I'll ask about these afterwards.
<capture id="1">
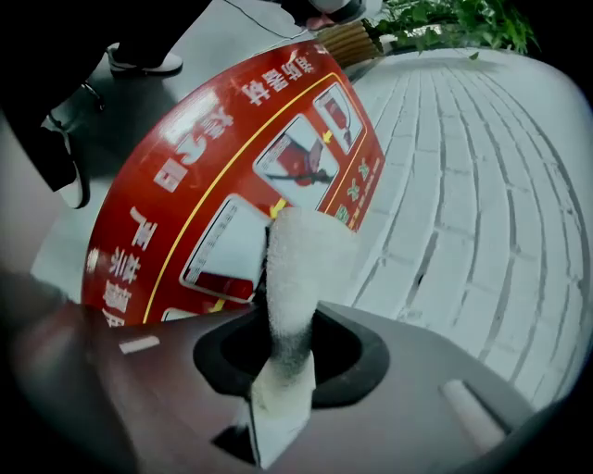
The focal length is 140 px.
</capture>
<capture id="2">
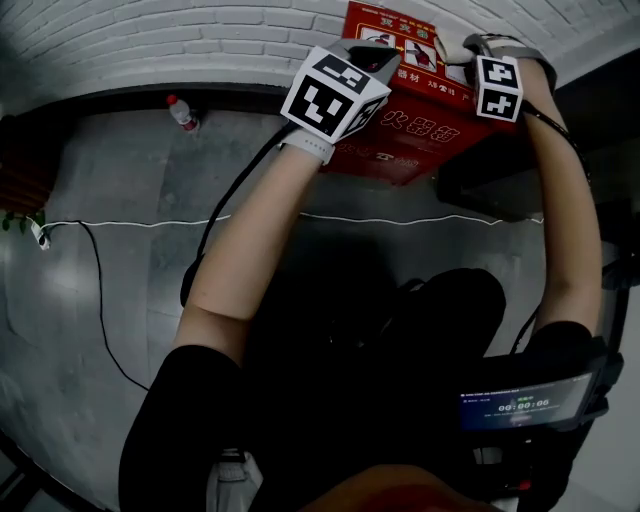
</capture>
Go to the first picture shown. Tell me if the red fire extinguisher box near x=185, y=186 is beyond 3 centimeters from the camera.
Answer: yes
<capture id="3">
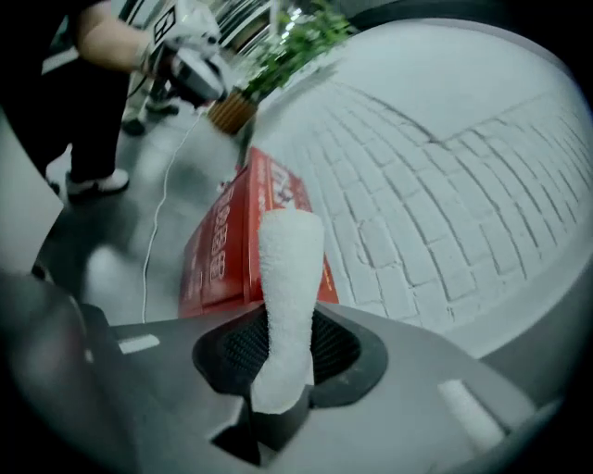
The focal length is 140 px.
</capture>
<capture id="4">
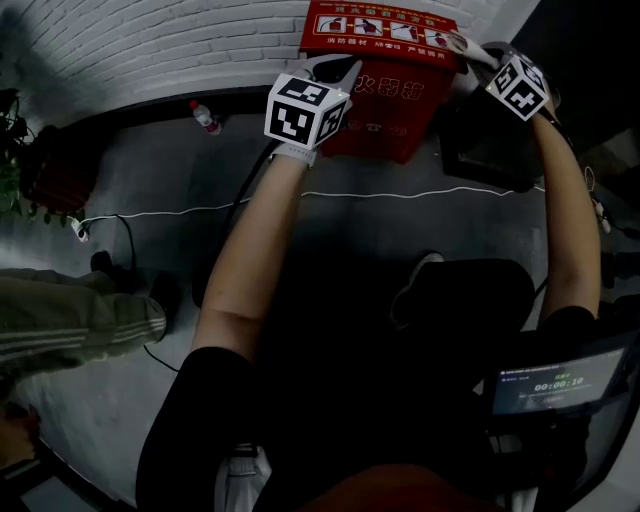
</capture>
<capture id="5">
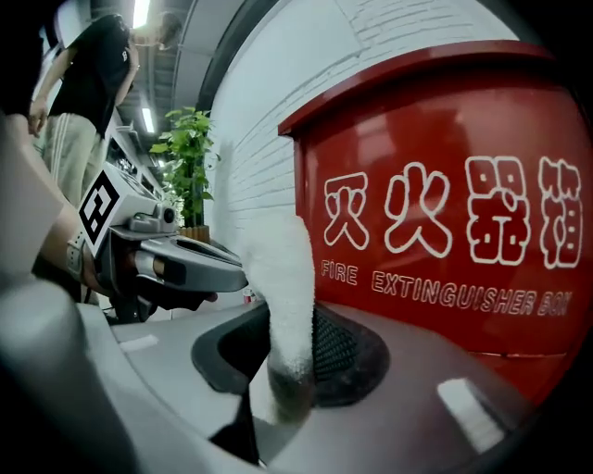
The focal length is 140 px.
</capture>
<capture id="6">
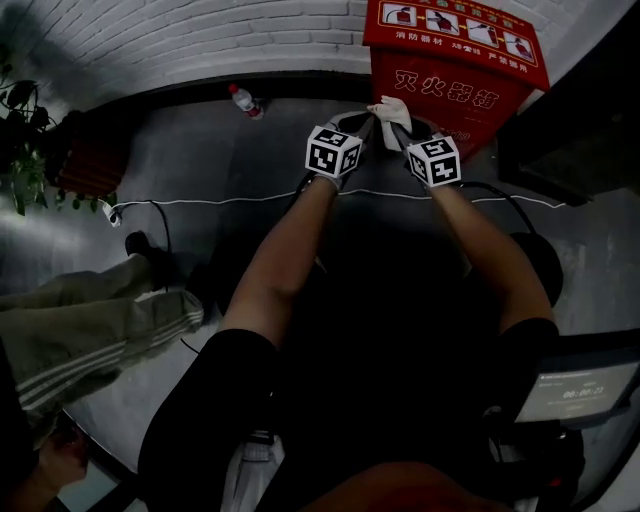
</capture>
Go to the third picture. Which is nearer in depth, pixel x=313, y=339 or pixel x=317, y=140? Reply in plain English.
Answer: I'd say pixel x=313, y=339.
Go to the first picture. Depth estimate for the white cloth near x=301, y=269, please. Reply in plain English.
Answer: It's roughly 8 centimeters from the lens.
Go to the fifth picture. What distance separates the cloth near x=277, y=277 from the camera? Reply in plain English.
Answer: It's roughly 8 centimeters from the lens.
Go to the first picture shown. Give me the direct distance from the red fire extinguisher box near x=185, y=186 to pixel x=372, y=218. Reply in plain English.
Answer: I'd say 27 centimeters.
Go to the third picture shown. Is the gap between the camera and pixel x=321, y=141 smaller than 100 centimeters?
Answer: yes
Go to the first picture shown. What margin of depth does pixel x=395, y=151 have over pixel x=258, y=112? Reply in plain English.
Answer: 20 centimeters farther.
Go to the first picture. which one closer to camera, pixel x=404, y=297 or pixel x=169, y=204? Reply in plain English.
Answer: Closer: pixel x=169, y=204
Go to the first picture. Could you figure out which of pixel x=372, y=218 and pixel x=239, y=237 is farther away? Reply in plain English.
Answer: pixel x=372, y=218
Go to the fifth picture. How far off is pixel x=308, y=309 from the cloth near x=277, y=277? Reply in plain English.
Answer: ~3 centimeters
